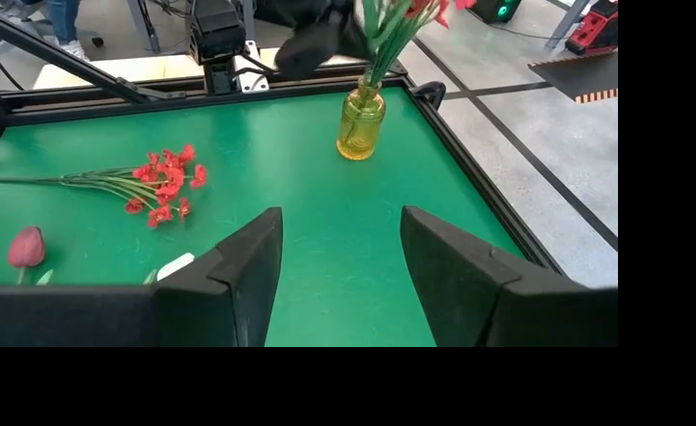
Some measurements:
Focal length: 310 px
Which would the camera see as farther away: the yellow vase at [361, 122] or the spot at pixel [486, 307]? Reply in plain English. Looks like the yellow vase at [361, 122].
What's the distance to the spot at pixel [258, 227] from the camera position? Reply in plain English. I'd say 8.7 centimeters.
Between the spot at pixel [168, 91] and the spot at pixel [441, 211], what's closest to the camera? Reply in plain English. Pretty sure it's the spot at pixel [441, 211].
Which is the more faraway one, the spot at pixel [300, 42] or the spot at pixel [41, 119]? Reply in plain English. the spot at pixel [41, 119]
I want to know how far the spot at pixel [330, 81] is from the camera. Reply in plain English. It's about 64.4 centimeters away.
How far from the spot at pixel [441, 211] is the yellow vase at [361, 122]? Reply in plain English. ~18.0 centimeters
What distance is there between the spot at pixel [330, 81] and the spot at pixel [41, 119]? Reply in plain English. Roughly 52.3 centimeters in a straight line.
